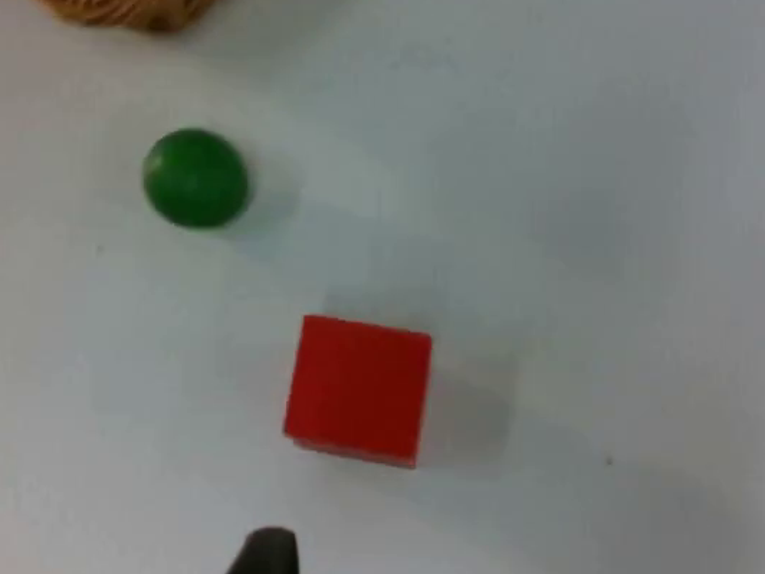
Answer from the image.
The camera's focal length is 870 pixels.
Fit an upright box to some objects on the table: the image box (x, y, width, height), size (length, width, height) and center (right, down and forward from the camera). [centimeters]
green ball: [142, 129, 107, 98]; [4.0, 3.7, 4.0]; [-7.8, -4.2, 38.1] cm

